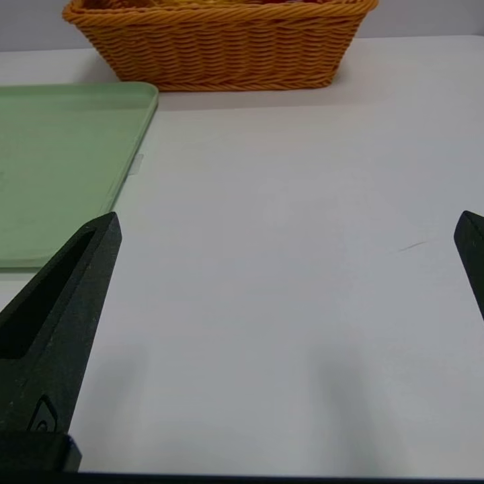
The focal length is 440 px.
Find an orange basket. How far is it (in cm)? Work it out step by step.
Position in the image: (216, 44)
Opposite edges: (93, 45), (348, 45)
Span in the image = 348 - 93 = 255 px
Actual span ≈ 24.3 cm
Distance = focal length * actual span / span in the image = 440 * 24.3 / 255 = 41.9 cm
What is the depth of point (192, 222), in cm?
29.3
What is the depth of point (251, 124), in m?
0.396
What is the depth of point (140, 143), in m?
0.378
